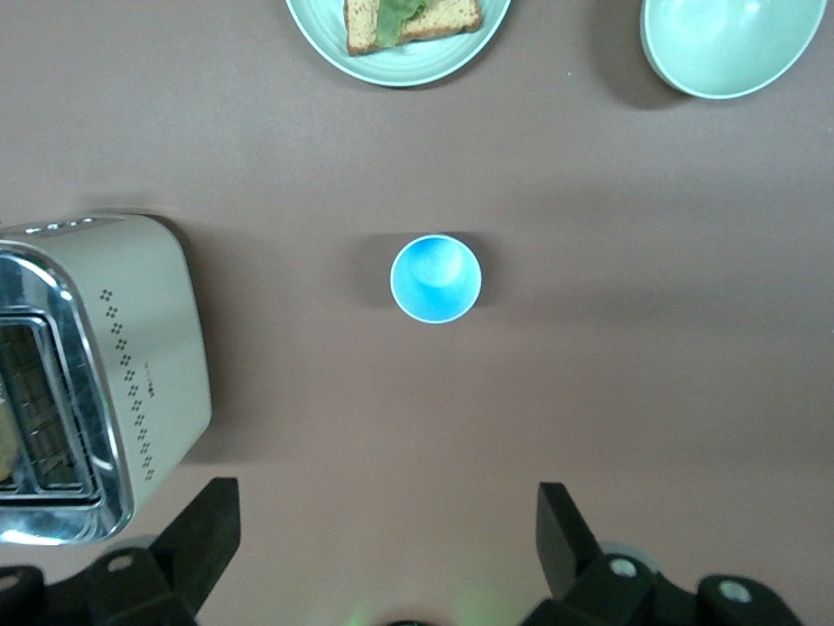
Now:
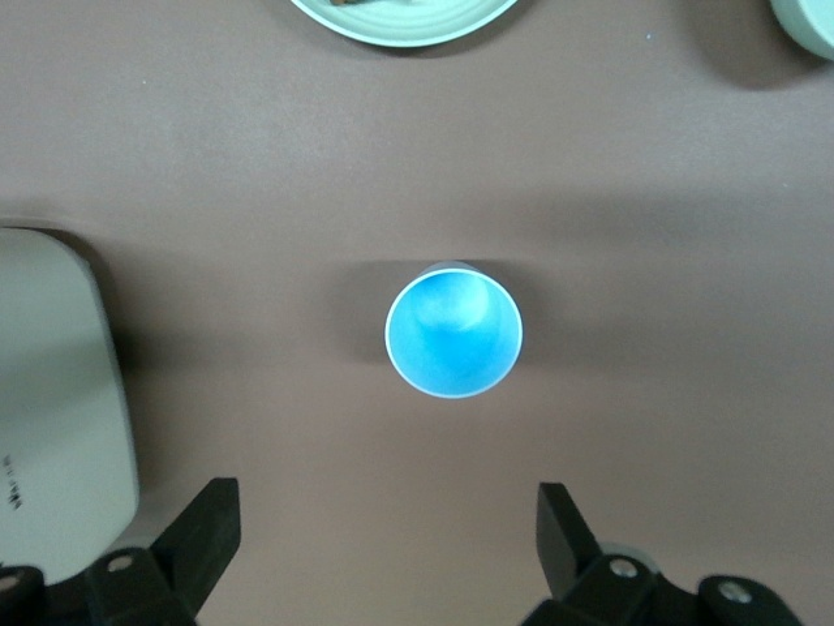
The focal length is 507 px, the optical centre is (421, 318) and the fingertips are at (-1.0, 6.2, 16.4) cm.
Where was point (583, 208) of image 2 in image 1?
[527, 193]
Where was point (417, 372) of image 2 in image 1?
[413, 306]
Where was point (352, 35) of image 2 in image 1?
[364, 79]
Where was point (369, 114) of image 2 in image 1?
[376, 130]
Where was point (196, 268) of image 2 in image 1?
[254, 240]
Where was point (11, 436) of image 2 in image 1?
[146, 351]
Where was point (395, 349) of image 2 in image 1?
[397, 290]
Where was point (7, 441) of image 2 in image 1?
[144, 354]
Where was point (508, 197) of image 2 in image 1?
[475, 186]
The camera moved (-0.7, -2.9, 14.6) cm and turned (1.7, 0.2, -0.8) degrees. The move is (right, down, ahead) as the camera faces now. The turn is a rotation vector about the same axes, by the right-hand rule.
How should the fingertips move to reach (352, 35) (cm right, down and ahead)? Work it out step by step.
Match in image 1: (364, 79)
Lens distortion: small
With the camera's turn undone = (364, 79) rotated by (-1.7, -0.2, 0.8) degrees = (366, 96)
Parallax in y = 96 − 35 = 61 px
Pixels from centre = 96 − 318 = -222 px
Depth = (focal length × move down − pixels from centre × move ahead) / parallax = (507 × (-2.9) − (-222) × 14.6) / 61 = (-1470.3 − (-3241.2)) / 61 = 1770.9 / 61 = 29.0 cm
Right of the camera = (x − centre x) × depth / focal length = (352 − 421) × 29.0 / 507 = -3.9 cm
Down from the camera = (y − centre y) × depth / focal length = (35 − 318) × 29.0 / 507 = -16.2 cm
Offset = (right, down, depth) − fingertips = (-3.9, -16.2, 29.0) − (-1.0, 6.2, 16.4) = (-2.9, -22.4, 12.6) cm
Between the fingers? no
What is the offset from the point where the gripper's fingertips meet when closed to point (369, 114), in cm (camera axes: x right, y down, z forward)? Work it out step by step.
Match in image 1: (376, 130)
Lens distortion: small
With the camera's turn undone = (376, 130) rotated by (-1.7, -0.2, 0.8) degrees = (377, 146)
Parallax in y = 146 − 114 = 32 px
Pixels from centre = 146 − 318 = -172 px
Depth = (focal length × move down − pixels from centre × move ahead) / parallax = (507 × (-2.9) − (-172) × 14.6) / 32 = (-1470.3 − (-2511.2)) / 32 = 1040.9 / 32 = 32.5 cm
Right of the camera = (x − centre x) × depth / focal length = (369 − 421) × 32.5 / 507 = -3.3 cm
Down from the camera = (y − centre y) × depth / focal length = (114 − 318) × 32.5 / 507 = -13.1 cm
Offset = (right, down, depth) − fingertips = (-3.3, -13.1, 32.5) − (-1.0, 6.2, 16.4) = (-2.3, -19.3, 16.1) cm
Between the fingers? no
